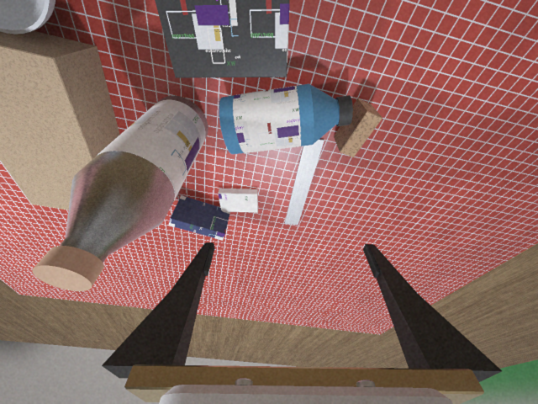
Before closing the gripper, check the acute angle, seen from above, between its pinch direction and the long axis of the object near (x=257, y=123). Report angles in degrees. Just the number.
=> 9
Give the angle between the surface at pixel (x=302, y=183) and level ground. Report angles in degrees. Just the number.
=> 0
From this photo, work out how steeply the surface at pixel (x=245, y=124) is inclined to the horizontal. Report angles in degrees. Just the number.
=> 22
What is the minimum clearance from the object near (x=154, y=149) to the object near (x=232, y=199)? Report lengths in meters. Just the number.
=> 0.078
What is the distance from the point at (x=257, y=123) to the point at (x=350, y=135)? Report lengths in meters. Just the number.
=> 0.108
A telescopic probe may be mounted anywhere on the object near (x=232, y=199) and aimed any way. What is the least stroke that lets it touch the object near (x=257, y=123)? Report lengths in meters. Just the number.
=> 0.089
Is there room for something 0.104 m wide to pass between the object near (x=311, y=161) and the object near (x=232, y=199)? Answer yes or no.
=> No.
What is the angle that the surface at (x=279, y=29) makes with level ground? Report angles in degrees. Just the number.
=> 0
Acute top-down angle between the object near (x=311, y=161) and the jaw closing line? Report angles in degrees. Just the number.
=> 83
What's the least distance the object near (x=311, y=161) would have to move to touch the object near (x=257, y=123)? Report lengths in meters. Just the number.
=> 0.018
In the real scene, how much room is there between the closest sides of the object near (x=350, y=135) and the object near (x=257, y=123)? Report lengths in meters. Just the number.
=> 0.007
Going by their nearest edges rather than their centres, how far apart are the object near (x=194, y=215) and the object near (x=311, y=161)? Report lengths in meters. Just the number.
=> 0.100
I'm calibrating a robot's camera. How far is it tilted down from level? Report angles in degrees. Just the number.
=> 47
